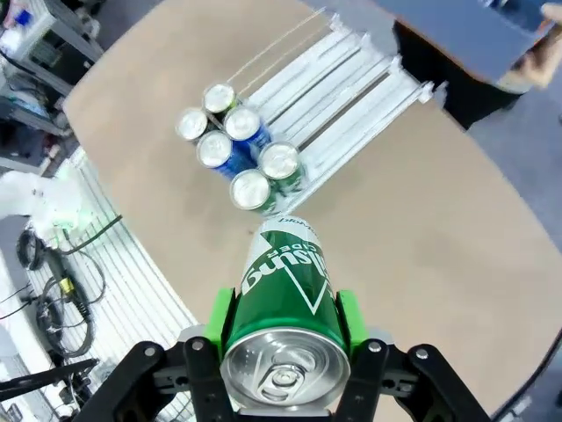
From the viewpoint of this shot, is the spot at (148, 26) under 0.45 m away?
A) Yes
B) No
B)
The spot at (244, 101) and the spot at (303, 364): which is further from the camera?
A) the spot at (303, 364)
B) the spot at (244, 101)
B)
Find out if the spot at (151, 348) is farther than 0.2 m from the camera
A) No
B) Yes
A)
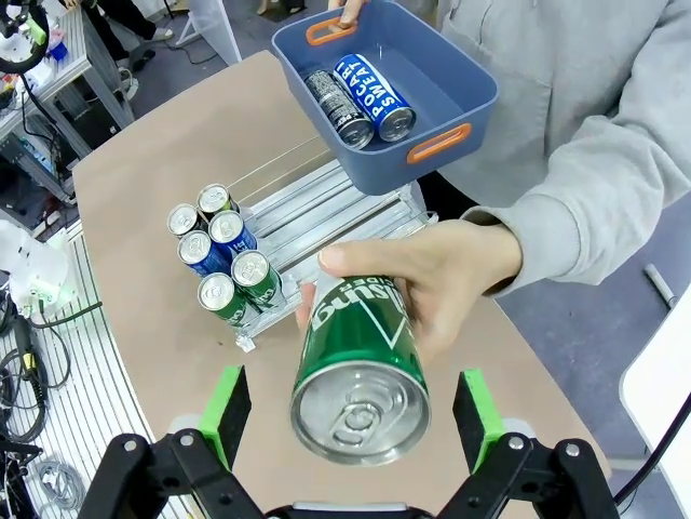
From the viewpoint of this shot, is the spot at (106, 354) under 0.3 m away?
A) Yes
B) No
B)
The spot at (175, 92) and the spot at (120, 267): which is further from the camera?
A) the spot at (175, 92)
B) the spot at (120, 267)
A)
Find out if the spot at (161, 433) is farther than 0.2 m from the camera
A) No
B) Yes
B)
